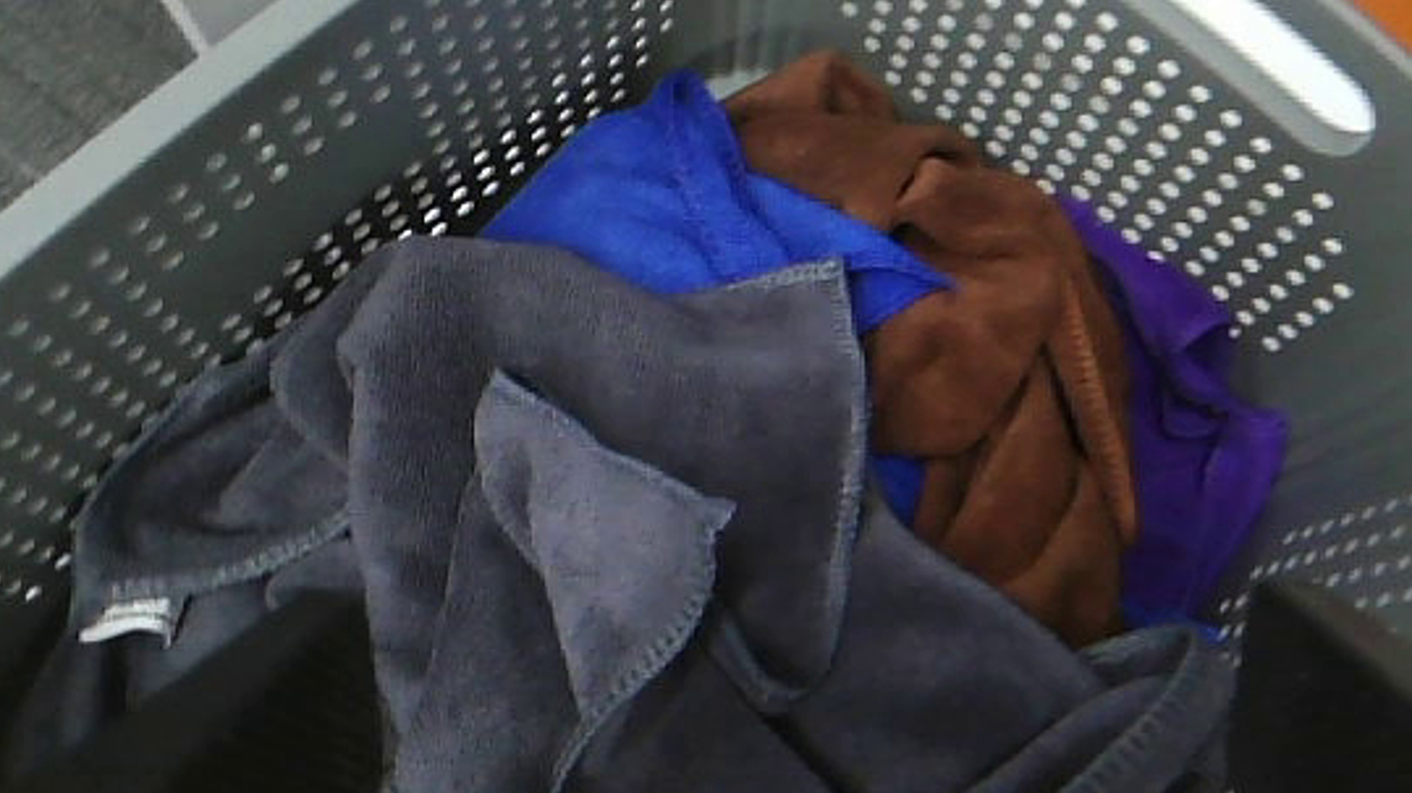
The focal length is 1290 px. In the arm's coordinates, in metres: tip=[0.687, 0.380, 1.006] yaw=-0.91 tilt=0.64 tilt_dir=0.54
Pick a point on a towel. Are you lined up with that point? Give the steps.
Towel: at (682, 634)
Spot straight below the gripper: (711, 695)
Error right in the picture: about -0.009 m
Error up in the picture: about 0.011 m
Picture right, in the arm's axes = (cos(yaw), sin(yaw)) = (cos(-0.91), sin(-0.91)) = (0.614, -0.790)
Picture up, in the arm's axes = (-sin(yaw), cos(yaw)) = (0.790, 0.614)
Move = error right * picture right + error up * picture up = -0.009 * (0.614, -0.790) + 0.011 * (0.790, 0.614) = (0.003, 0.014) m
New position = tip + move = (0.687, 0.380) + (0.003, 0.014) = (0.690, 0.394) m
Distance to move = sqrt(0.003^2 + 0.014^2) = 0.014 m
Lined up (within 0.02 m)? 0.014 < 0.02, so yes
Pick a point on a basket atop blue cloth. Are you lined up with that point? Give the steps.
Basket atop blue cloth: at (653, 202)
Spot straight below the gripper: (711, 695)
Error right in the picture: about -0.019 m
Error up in the picture: about 0.130 m
Picture right, in the arm's axes = (cos(yaw), sin(yaw)) = (cos(-0.91), sin(-0.91)) = (0.614, -0.790)
Picture up, in the arm's axes = (-sin(yaw), cos(yaw)) = (0.790, 0.614)
Move = error right * picture right + error up * picture up = -0.019 * (0.614, -0.790) + 0.130 * (0.790, 0.614) = (0.091, 0.095) m
New position = tip + move = (0.687, 0.380) + (0.091, 0.095) = (0.778, 0.475) m
Distance to move = sqrt(0.091^2 + 0.095^2) = 0.132 m
Lined up (within 0.02 m)? 0.132 >= 0.02, so no
